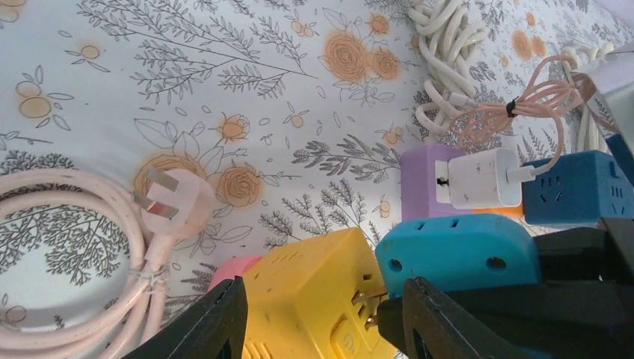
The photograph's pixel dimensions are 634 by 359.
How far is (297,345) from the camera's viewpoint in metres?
0.118

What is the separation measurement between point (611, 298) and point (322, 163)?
182 mm

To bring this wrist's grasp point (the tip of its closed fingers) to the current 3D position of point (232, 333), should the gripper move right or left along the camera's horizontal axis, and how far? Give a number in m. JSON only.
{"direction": "left", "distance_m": 0.023}

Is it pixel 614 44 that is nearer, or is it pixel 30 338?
pixel 30 338

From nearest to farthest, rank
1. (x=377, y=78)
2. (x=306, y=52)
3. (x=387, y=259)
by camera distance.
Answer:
(x=387, y=259) → (x=306, y=52) → (x=377, y=78)

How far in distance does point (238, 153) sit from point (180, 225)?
0.068m

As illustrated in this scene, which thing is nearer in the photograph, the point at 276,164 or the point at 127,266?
the point at 127,266

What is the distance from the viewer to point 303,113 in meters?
0.243

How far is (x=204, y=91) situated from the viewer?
21.1 centimetres

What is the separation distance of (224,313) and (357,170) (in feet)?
0.642

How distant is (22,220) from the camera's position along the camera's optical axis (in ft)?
0.521

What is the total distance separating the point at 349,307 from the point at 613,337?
0.267 feet

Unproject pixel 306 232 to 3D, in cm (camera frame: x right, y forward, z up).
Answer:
(-0.9, 22.9, -3.8)

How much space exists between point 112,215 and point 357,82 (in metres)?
0.202

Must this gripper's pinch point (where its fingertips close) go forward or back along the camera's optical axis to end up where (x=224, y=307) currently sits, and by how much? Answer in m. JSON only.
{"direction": "back", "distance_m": 0.021}

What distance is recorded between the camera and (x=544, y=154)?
393 millimetres

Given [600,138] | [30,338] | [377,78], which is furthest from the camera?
[600,138]

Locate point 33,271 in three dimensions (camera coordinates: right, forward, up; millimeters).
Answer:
(-140, 158, -46)

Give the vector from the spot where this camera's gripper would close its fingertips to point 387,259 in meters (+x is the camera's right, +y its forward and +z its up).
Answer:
(0.025, 0.031, 0.003)

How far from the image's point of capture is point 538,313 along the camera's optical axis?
0.087 meters

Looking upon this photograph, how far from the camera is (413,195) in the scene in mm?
262

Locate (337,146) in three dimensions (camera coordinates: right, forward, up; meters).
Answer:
(0.015, 0.252, 0.025)

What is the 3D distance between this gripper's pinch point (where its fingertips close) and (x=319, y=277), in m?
0.031

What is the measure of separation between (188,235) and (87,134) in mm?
80

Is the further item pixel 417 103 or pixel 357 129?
pixel 417 103

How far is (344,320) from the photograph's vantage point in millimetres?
127

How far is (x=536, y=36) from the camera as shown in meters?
0.430
